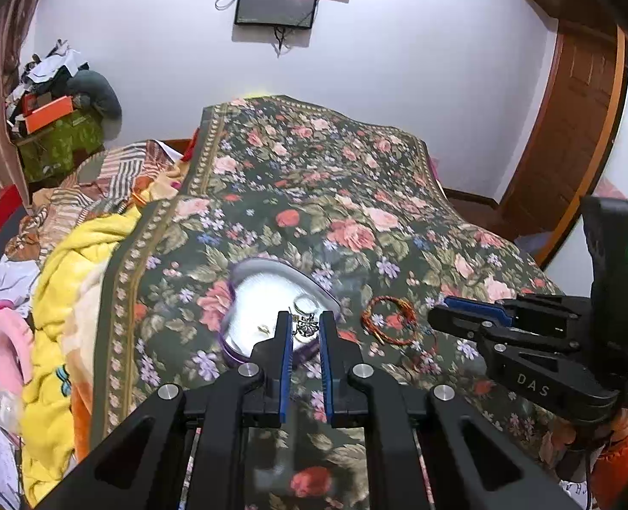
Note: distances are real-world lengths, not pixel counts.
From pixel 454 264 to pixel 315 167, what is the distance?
379mm

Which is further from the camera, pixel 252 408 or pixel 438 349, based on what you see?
pixel 438 349

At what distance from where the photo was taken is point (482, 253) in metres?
0.332

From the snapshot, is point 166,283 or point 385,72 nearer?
point 166,283

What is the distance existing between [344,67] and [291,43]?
0.326 metres

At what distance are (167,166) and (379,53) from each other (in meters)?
1.261

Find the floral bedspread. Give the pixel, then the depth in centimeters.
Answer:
[349, 184], 46.6 centimeters

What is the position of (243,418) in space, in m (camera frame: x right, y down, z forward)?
(-0.020, 0.047, 0.063)

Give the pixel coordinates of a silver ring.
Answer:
(304, 304)

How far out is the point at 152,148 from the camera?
0.764 metres

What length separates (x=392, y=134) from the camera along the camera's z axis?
2.612ft

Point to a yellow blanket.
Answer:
[75,278]

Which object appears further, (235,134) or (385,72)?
(385,72)

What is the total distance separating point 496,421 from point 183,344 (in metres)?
0.293

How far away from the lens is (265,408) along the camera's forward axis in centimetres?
6.6

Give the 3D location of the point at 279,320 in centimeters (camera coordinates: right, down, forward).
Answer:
(-1.5, 2.8, 10.8)

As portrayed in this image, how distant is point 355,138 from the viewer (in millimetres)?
710

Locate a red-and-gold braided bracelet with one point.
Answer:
(390,320)

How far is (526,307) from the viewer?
0.125 m

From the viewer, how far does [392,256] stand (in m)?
0.289

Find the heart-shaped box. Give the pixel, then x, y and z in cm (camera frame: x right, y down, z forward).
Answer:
(238, 355), at (-5.1, 6.9, 16.6)

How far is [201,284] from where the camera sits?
232 mm
